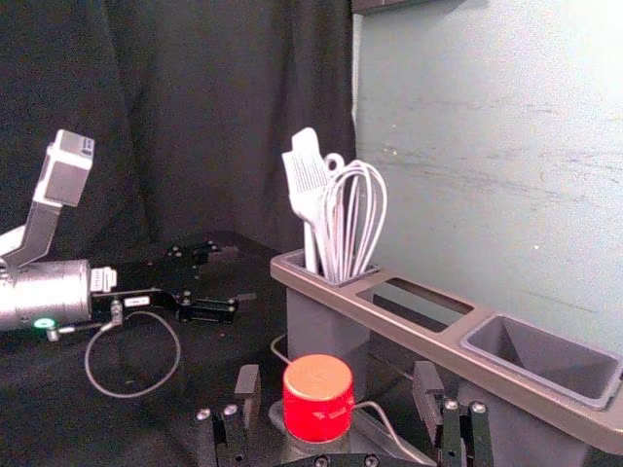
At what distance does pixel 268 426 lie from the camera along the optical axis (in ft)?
1.14

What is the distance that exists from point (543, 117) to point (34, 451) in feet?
2.61

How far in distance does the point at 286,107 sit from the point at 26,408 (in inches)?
27.11

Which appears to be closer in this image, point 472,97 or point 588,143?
point 588,143

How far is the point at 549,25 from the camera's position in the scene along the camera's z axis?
598 millimetres

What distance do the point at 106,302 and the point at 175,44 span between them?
21.92 inches

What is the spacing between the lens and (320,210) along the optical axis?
0.28 m

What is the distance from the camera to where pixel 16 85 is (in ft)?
1.99

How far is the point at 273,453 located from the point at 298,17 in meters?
0.79

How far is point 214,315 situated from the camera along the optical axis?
36.3 centimetres

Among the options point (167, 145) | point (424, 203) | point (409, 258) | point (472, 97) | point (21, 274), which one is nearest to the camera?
point (21, 274)

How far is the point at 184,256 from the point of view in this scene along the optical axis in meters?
0.40

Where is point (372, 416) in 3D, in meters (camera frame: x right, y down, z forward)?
(0.059, 0.174, 0.363)

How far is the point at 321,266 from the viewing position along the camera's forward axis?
0.31 meters

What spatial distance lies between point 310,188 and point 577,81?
55.6 cm

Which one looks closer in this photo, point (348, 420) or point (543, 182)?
point (348, 420)

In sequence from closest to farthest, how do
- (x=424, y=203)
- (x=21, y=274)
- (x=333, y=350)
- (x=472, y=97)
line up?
(x=333, y=350)
(x=21, y=274)
(x=472, y=97)
(x=424, y=203)

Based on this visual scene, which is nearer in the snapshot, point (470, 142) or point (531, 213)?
point (531, 213)

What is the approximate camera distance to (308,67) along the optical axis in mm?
829

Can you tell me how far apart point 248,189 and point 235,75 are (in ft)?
0.80

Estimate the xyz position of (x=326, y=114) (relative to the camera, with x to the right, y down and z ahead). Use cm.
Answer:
(3.6, -27.3, 87.0)

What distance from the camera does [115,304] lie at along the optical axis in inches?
13.57

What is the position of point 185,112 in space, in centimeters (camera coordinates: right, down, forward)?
(-24.9, -24.3, 76.1)
